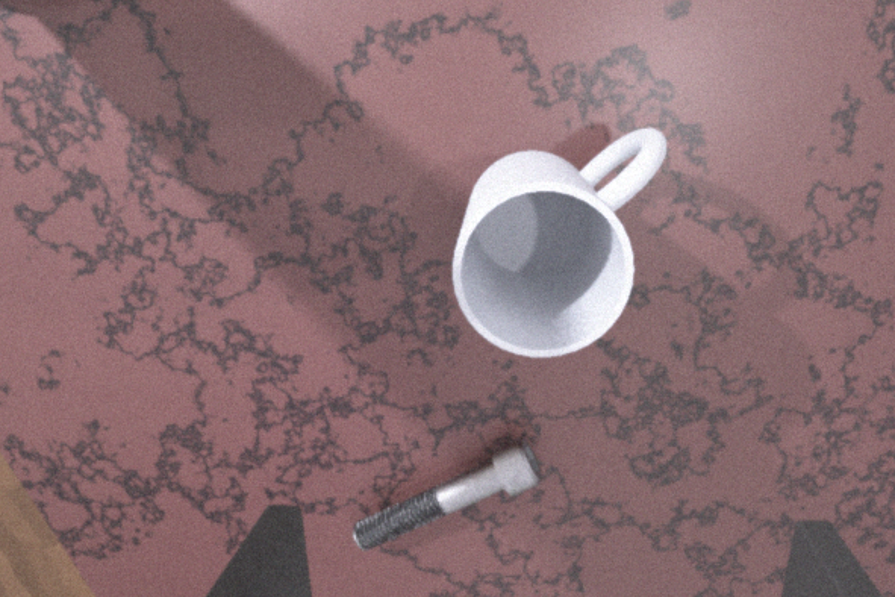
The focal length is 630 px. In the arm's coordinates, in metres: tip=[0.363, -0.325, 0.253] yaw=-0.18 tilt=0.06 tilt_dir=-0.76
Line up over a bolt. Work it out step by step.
Bolt: pixel (453, 494)
Spot straight below the gripper: (515, 213)
Error right in the image ≈ -0.037 m
Error up in the image ≈ -0.166 m
Image right, in the arm's axes = (cos(yaw), sin(yaw)) = (cos(-0.18), sin(-0.18)) = (0.984, -0.179)
Image up, in the arm's axes = (-sin(yaw), cos(yaw)) = (0.179, 0.984)
Move = error right × image right + error up × image up = -0.037 × (0.984, -0.179) + (-0.166) × (0.179, 0.984) = (-0.066, -0.157) m
New position = tip + move = (0.363, -0.325) + (-0.066, -0.157) = (0.297, -0.482) m
Length of the move = √((-0.066)² + (-0.157)²) = 0.170 m
Already lined up (within 0.02 m)? 0.170 ≥ 0.02, so no
